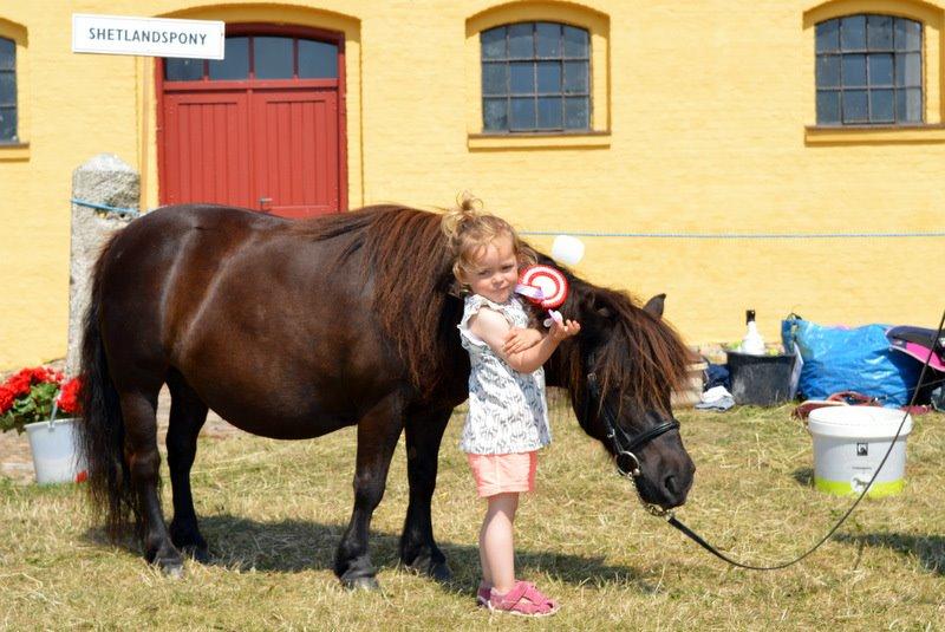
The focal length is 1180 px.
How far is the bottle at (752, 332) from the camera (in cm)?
923.4
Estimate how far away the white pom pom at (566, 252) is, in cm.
414.5
